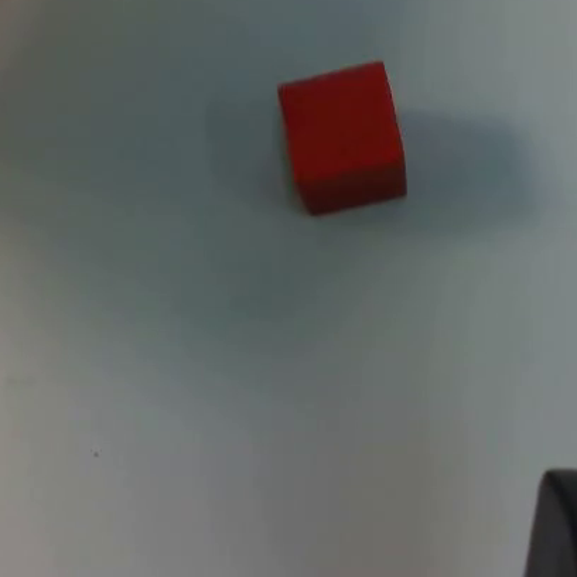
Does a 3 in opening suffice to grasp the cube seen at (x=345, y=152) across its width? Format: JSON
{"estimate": true}
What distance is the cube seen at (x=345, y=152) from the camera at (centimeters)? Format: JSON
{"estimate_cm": 37.6}
